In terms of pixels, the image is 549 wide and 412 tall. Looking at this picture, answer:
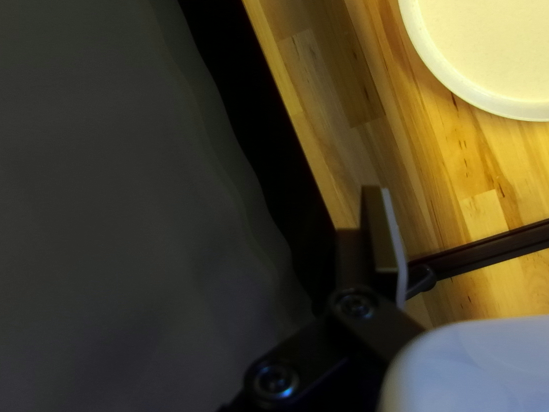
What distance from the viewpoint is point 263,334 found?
0.568 metres

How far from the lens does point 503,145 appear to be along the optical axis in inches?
17.94

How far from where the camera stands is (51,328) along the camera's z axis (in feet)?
1.220

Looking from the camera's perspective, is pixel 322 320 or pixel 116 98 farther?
pixel 116 98

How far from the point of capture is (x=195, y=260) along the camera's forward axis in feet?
1.695

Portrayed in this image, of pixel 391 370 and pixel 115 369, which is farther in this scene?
pixel 115 369

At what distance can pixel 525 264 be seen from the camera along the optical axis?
0.482m

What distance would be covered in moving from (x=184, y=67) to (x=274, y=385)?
554 millimetres

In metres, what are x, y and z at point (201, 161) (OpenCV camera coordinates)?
(-0.077, -0.048, 0.575)

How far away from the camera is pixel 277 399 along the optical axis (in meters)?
0.090

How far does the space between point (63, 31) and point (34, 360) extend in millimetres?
276

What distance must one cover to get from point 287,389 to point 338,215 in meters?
0.421

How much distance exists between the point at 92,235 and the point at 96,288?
42 mm

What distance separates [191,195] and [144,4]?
216mm

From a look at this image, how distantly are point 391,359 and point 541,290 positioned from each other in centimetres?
46.6

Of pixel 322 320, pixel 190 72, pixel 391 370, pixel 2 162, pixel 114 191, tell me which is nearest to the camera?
pixel 391 370

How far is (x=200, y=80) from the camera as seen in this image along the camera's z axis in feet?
2.043

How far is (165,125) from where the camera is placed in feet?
1.782

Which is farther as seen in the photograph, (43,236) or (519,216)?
(519,216)

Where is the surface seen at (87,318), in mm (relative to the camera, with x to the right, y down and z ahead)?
(-136, 83, 398)

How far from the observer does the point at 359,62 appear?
46.2cm

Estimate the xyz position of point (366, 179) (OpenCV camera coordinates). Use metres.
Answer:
(0.088, -0.025, 0.491)

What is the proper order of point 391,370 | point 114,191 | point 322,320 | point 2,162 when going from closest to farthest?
point 391,370 → point 322,320 → point 2,162 → point 114,191
